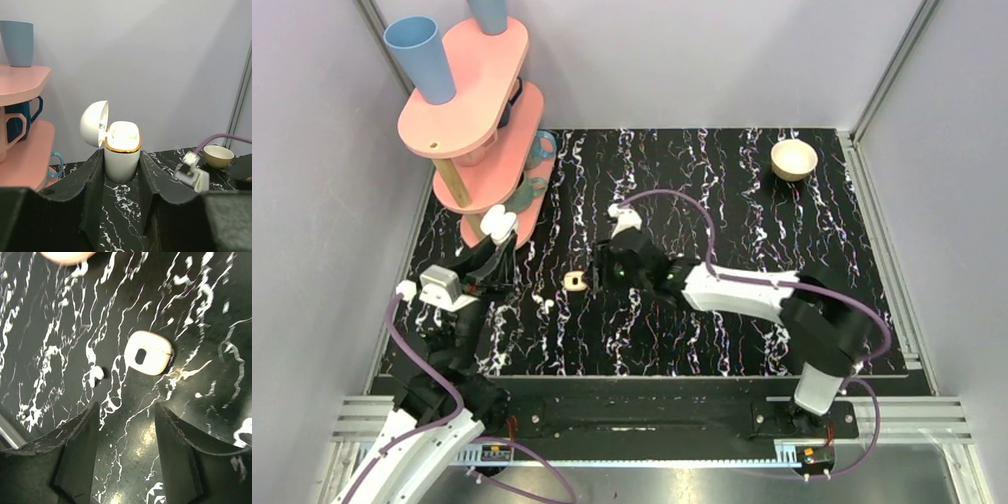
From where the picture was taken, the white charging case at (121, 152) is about 0.118 m away.
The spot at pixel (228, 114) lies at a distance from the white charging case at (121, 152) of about 1.015 m.
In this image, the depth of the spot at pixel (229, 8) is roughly 0.779 m.
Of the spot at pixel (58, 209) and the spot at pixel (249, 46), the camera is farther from the spot at pixel (249, 46).
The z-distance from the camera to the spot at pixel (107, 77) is 0.708 m.
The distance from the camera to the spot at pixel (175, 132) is 0.920 m.
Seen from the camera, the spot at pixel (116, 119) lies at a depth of 0.785 m.
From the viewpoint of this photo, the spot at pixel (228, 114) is 0.998 m away.
